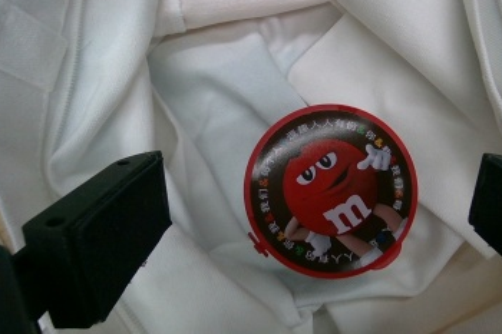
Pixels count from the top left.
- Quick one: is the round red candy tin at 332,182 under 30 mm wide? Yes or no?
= No.
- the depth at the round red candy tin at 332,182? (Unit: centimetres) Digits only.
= 11.2
